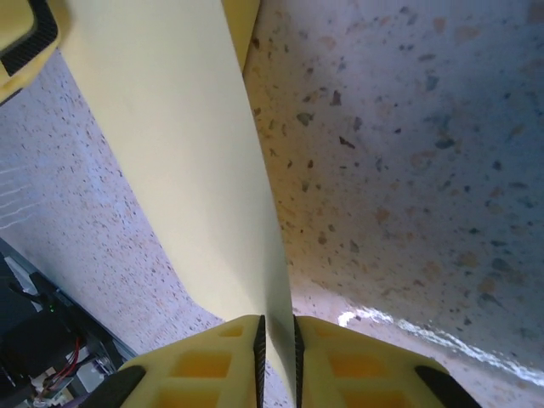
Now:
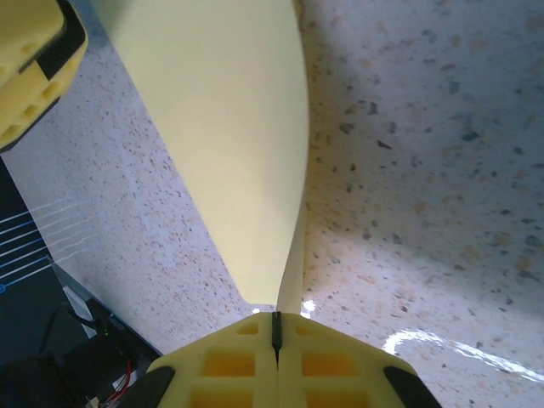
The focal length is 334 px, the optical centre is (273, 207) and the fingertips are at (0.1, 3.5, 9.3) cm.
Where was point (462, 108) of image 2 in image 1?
[439, 109]
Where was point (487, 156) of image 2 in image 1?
[461, 168]
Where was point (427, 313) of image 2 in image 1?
[381, 323]
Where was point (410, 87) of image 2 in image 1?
[381, 78]
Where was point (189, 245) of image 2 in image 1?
[134, 229]
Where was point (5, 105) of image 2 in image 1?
out of view
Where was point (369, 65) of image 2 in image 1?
[334, 44]
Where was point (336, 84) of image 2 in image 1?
[294, 64]
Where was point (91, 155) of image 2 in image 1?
[20, 119]
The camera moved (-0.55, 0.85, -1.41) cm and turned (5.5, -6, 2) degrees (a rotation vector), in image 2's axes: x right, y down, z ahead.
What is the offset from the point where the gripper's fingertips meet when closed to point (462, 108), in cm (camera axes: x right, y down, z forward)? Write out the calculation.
Match in image 1: (439, 109)
Lens distortion: small
Corrected for the turn = (439, 109) rotated by (-5.5, 6, -2) degrees = (477, 132)
Disparity in y = 132 - 108 = 24 px
Pixels from centre = 132 - 207 = -75 px
Depth = (focal length * move down - pixels from centre * move ahead) / disparity = (334 * 0.85 - (-75) * (-1.41)) / 24 = (283.9 - 105.75) / 24 = 178.15 / 24 = 7.4 cm
Right of the camera = (x - centre x) * depth / focal length = (462 - 273) * 7.4 / 334 = 4.2 cm
Down from the camera = (y - centre y) * depth / focal length = (108 - 207) * 7.4 / 334 = -2.2 cm
Offset = (right, down, depth) - fingertips = (4.2, -2.2, 7.4) - (0.1, 3.5, 9.3) = (4.1, -5.7, -1.9) cm
Would closing now pinch that exact spot? no
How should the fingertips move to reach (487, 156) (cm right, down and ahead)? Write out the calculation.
Match in image 1: (461, 168)
Lens distortion: small
Corrected for the turn = (461, 168) rotated by (-5.5, 6, -2) degrees = (507, 191)
Disparity in y = 191 - 156 = 35 px
Pixels from centre = 191 - 207 = -16 px
Depth = (focal length * move down - pixels from centre * move ahead) / disparity = (334 * 0.85 - (-16) * (-1.41)) / 35 = (283.9 - 22.56) / 35 = 261.34 / 35 = 7.5 cm
Right of the camera = (x - centre x) * depth / focal length = (487 - 273) * 7.5 / 334 = 4.8 cm
Down from the camera = (y - centre y) * depth / focal length = (156 - 207) * 7.5 / 334 = -1.1 cm
Offset = (right, down, depth) - fingertips = (4.8, -1.1, 7.5) - (0.1, 3.5, 9.3) = (4.7, -4.6, -1.8) cm
Would closing now pinch that exact spot? no
